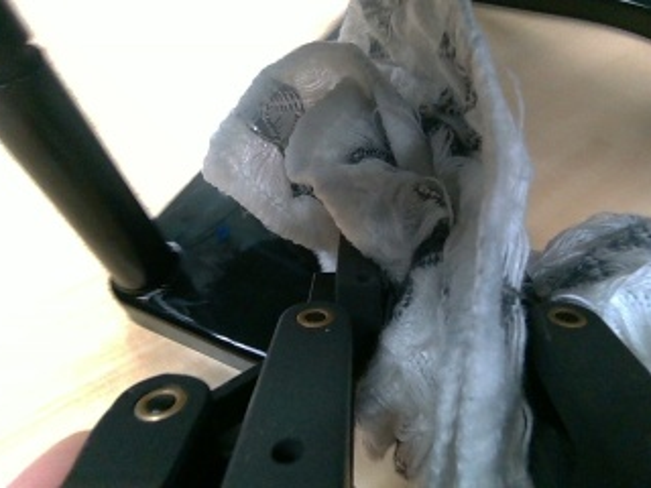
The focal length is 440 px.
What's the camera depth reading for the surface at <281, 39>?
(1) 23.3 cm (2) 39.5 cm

(1) 23.3 cm

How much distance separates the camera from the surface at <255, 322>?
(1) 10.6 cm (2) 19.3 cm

(1) 10.6 cm

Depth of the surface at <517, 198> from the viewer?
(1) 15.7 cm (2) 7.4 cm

(2) 7.4 cm

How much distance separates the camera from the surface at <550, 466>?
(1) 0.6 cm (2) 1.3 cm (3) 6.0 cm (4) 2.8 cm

(3) 6.0 cm

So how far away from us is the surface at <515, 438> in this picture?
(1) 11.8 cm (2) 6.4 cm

(2) 6.4 cm

